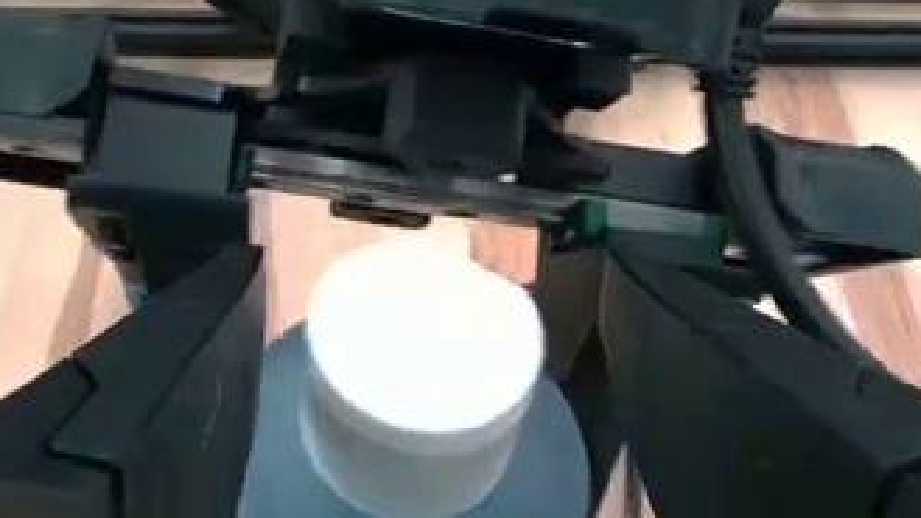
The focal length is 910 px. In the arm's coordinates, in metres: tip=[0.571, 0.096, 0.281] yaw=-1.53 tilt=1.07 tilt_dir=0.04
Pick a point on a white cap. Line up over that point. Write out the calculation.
White cap: pixel (418, 365)
Going straight down, the gripper lands at: (440, 285)
Gap right in the image ≈ -0.003 m
Gap up in the image ≈ -0.012 m
Image right, in the arm's axes = (cos(yaw), sin(yaw)) = (cos(-1.53), sin(-1.53)) = (0.041, -0.999)
Image up, in the arm's axes = (-sin(yaw), cos(yaw)) = (0.999, 0.041)
Move = gap right * image right + gap up * image up = -0.003 * (0.041, -0.999) + (-0.012) * (0.999, 0.041) = (-0.012, 0.003) m
Goal = tip + move = (0.571, 0.096) + (-0.012, 0.003) = (0.559, 0.099) m
Length of the move = sqrt((-0.012)^2 + 0.003^2) = 0.012 m
Already lined up (within 0.02 m)? 0.012 < 0.02, so yes
